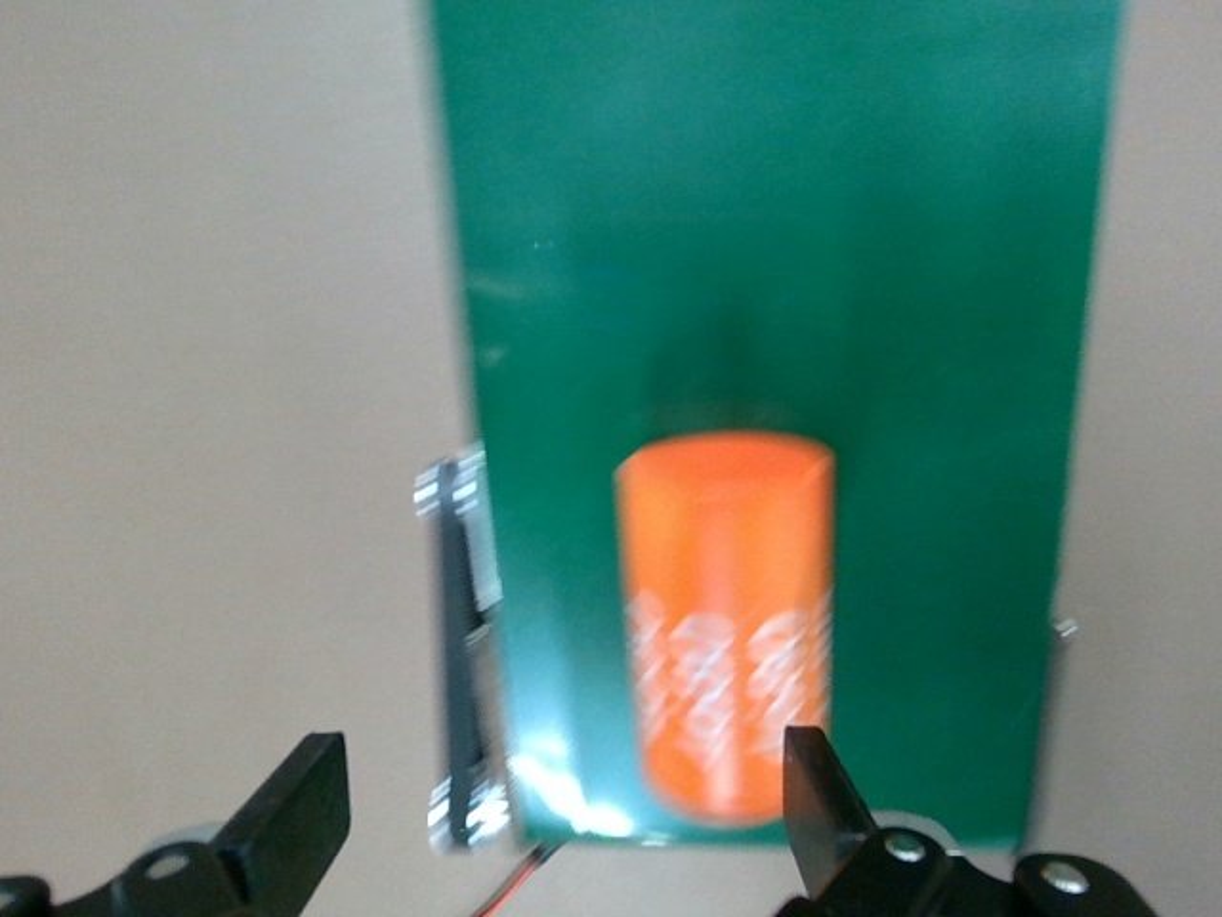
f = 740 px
viewer distance to the orange cylinder at (724, 621) (centimeters): 16.6
the orange cylinder at (724, 621) real width (centimeters): 4.9
the orange cylinder at (724, 621) length estimate (centimeters): 9.9
